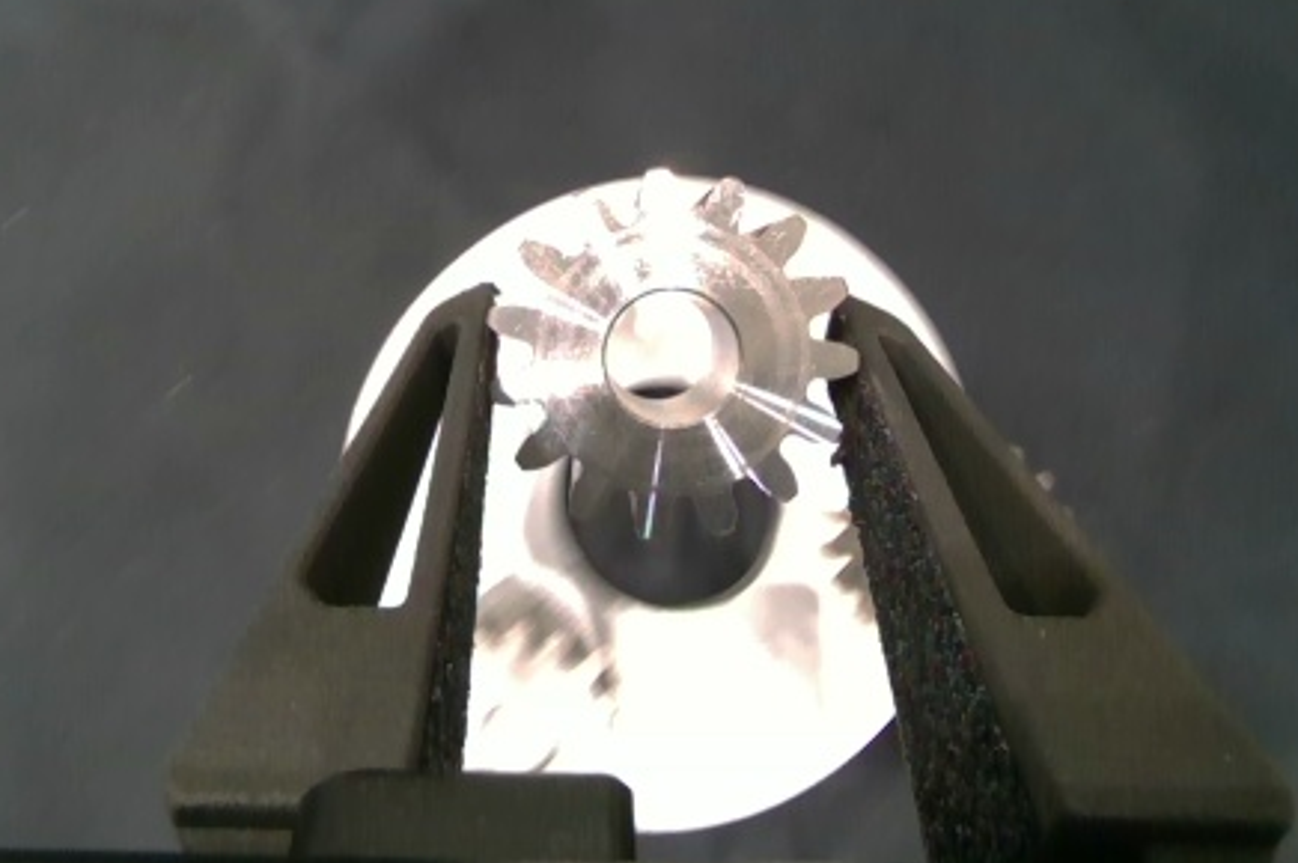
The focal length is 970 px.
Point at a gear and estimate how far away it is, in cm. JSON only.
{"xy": [671, 370], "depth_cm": 11.0}
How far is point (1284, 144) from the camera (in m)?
0.243
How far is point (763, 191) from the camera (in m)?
0.220
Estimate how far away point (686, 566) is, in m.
0.209
